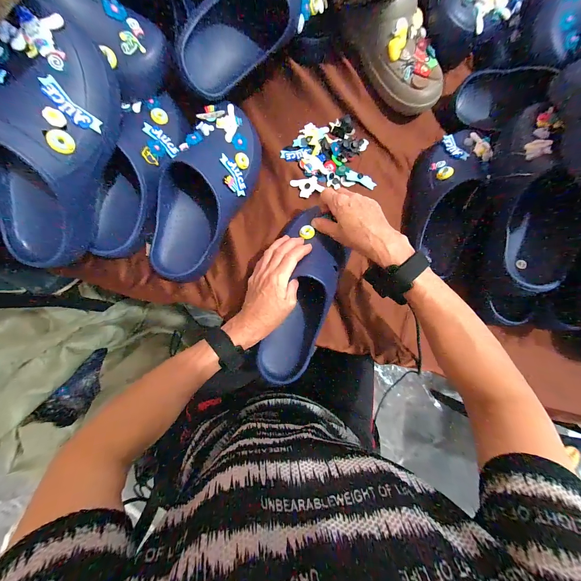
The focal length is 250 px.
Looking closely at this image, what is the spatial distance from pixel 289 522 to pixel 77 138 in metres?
0.456

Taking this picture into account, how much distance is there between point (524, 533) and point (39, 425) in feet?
3.667

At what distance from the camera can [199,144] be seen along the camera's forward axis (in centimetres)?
38.2

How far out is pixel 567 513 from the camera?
7.14 inches

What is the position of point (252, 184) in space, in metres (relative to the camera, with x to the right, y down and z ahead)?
(-0.064, -0.182, 0.430)

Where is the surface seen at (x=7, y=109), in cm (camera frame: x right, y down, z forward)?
(-30.1, -19.2, 26.6)

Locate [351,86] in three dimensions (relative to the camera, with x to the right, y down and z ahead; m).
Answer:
(0.121, -0.400, 0.493)

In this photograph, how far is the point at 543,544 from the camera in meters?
0.175

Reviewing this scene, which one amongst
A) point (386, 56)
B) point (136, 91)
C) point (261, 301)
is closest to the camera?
point (261, 301)

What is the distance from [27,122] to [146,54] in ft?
0.623

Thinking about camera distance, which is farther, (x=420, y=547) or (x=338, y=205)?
(x=338, y=205)

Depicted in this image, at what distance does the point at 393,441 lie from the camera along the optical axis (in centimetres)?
100.0

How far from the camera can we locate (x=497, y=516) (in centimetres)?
20.0

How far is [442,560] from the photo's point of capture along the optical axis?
172 millimetres

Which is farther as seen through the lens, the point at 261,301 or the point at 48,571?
the point at 261,301

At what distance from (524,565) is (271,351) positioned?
316 millimetres

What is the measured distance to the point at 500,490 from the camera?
0.676 ft

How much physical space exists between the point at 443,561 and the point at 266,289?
0.936 feet

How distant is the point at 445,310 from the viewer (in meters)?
0.284

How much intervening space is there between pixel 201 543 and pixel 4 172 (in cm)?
45.7

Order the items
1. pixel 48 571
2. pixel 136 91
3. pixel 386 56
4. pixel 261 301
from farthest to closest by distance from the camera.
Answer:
pixel 386 56, pixel 136 91, pixel 261 301, pixel 48 571

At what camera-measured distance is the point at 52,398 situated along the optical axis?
2.518ft

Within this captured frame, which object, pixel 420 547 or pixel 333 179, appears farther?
pixel 333 179
